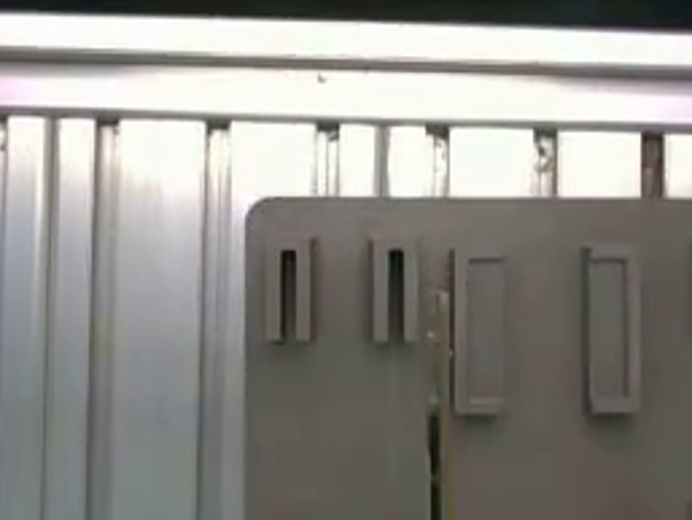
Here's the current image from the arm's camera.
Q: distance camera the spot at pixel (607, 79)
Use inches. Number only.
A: 15.4
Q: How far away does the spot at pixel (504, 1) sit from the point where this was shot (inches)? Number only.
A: 47.9
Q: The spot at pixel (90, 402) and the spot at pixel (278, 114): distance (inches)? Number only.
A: 4.9
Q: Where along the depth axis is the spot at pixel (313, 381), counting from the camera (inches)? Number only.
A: 14.9
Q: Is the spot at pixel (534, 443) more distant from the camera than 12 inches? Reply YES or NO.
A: YES.
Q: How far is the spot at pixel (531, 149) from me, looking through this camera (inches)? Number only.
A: 15.3
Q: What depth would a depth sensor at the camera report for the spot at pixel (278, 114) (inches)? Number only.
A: 15.3
